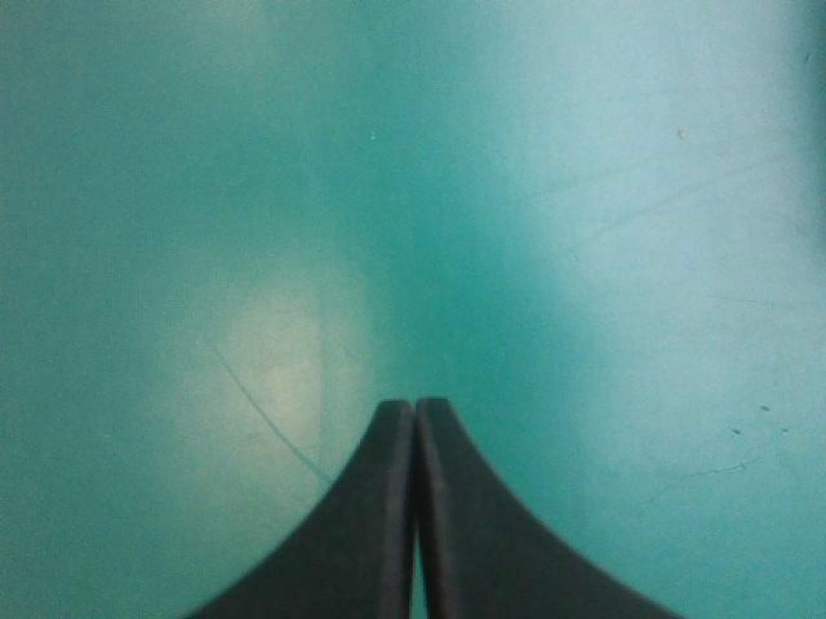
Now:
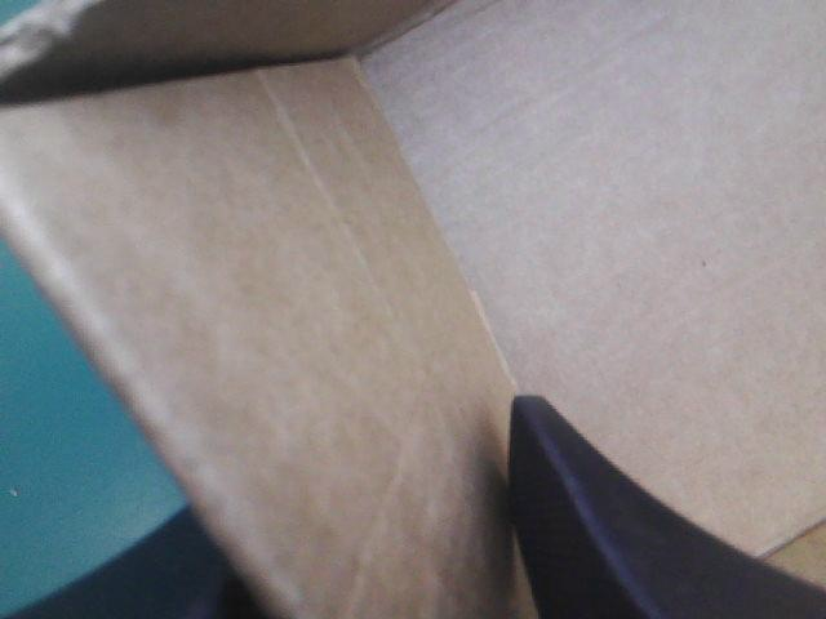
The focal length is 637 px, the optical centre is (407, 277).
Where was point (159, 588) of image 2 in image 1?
on the gripper
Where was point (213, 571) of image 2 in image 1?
on the gripper
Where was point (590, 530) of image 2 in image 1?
on the gripper
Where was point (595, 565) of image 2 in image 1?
on the gripper
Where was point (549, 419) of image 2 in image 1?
on the gripper
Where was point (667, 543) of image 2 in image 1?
on the gripper
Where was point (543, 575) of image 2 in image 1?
on the gripper
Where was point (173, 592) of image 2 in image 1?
on the gripper
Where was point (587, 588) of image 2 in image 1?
on the gripper
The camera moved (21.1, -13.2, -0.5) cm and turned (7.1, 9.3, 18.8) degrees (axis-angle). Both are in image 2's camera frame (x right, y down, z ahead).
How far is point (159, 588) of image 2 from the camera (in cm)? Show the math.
Match in image 1: it moves with the camera, so can't triangulate
Estimated depth ≈ 6.4 cm
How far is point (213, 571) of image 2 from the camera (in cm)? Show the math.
Match in image 1: it moves with the camera, so can't triangulate
Estimated depth ≈ 6.7 cm
